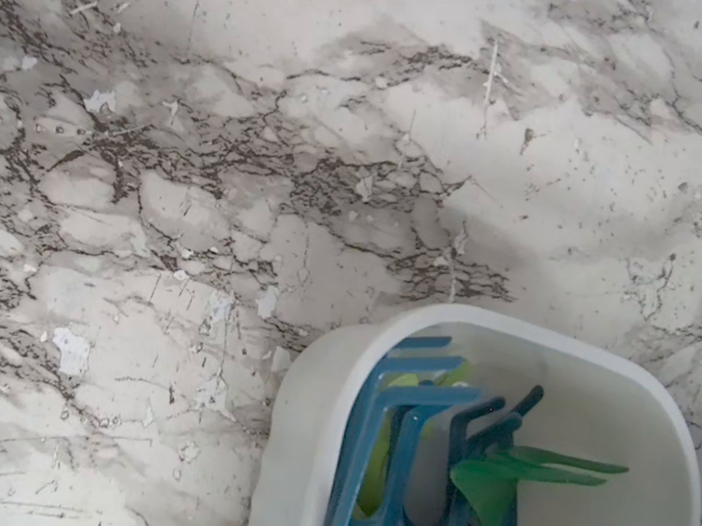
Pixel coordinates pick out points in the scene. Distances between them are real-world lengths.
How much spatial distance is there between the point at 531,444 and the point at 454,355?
0.068 m

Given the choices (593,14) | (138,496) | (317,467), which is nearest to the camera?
(317,467)

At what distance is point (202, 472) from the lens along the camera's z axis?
0.810 feet

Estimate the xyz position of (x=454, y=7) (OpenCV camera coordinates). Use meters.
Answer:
(0.044, -0.113, 0.319)

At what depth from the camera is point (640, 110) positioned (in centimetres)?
38.4

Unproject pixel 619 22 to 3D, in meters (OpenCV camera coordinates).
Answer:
(0.131, -0.118, 0.377)

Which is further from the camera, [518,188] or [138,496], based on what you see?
[518,188]

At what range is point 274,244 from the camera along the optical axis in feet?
0.872

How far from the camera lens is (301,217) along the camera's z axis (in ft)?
0.895

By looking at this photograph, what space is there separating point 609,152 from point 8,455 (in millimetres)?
318

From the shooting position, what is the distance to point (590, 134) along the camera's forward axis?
1.196ft

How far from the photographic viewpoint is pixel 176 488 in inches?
9.47

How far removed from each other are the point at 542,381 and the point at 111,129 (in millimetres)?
197

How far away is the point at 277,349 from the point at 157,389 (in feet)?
0.174

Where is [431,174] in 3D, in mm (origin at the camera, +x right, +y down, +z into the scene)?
(32, -38, 310)

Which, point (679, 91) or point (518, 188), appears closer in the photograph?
point (518, 188)

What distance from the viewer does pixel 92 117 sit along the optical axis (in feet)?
0.731

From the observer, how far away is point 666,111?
0.395 m

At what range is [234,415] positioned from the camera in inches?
10.03

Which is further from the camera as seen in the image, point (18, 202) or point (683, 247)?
point (683, 247)

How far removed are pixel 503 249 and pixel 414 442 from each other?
0.347ft

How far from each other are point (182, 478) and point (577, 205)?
23.2 centimetres

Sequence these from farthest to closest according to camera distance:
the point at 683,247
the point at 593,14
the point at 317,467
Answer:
1. the point at 683,247
2. the point at 593,14
3. the point at 317,467
